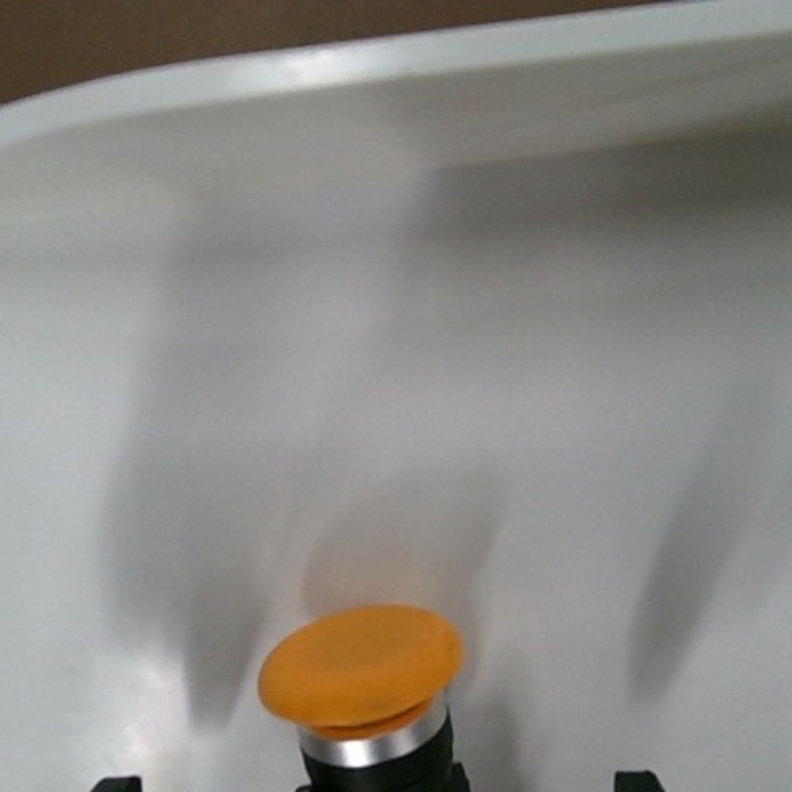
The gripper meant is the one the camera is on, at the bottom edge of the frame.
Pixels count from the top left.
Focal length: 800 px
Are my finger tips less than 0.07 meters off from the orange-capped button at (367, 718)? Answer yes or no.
Yes
